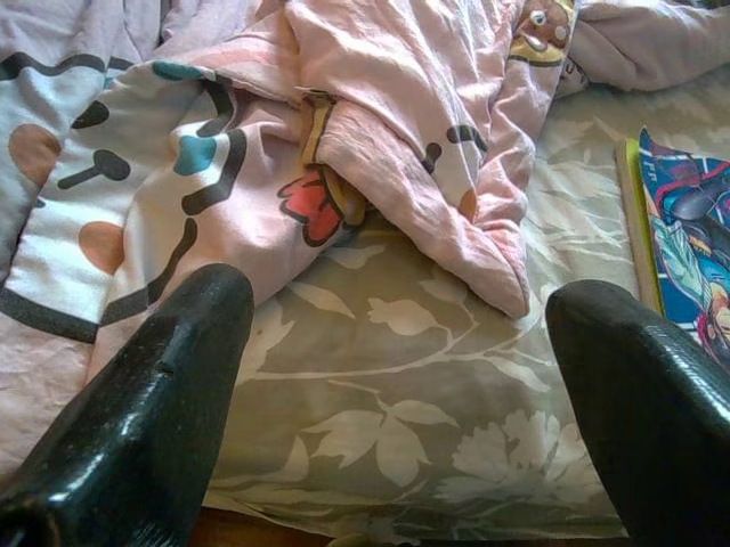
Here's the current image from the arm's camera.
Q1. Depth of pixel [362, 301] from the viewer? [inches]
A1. around 11.1 inches

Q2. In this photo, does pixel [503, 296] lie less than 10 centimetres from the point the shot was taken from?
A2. no

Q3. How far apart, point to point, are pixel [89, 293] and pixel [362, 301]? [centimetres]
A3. around 14.4 centimetres

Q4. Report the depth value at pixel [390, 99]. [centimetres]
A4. around 27.6 centimetres

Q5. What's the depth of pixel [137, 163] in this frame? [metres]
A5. around 0.249 metres

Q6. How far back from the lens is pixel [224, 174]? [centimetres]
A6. around 24.5 centimetres

